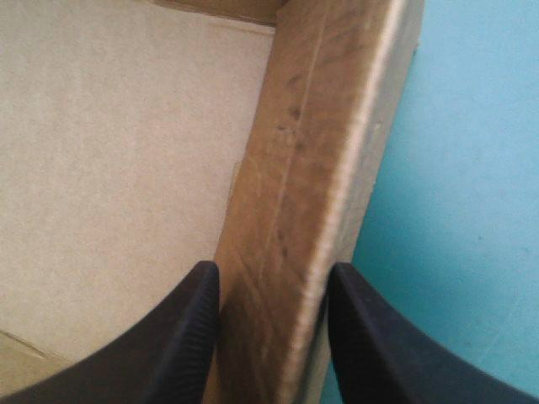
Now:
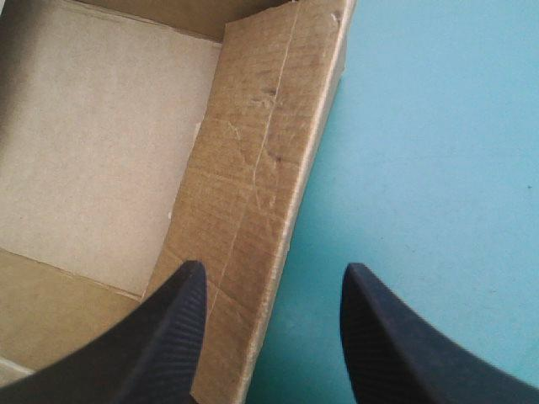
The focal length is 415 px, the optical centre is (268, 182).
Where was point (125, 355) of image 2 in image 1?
on the gripper
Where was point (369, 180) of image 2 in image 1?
[470, 143]
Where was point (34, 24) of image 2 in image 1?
out of view
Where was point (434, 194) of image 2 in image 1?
out of view
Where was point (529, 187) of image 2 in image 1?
out of view
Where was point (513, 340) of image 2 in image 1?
out of view
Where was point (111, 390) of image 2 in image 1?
on the gripper
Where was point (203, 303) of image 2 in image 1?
on the gripper
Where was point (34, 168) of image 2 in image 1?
out of view
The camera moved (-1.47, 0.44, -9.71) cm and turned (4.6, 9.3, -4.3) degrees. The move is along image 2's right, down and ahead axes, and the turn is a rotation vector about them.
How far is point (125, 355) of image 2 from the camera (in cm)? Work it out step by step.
Same point in image 1: it moves with the camera, so can't triangulate
Depth by eye ≈ 7.2 cm
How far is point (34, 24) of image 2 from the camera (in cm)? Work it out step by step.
Same point in image 1: out of view, so can't triangulate
Depth by eye ≈ 29.0 cm
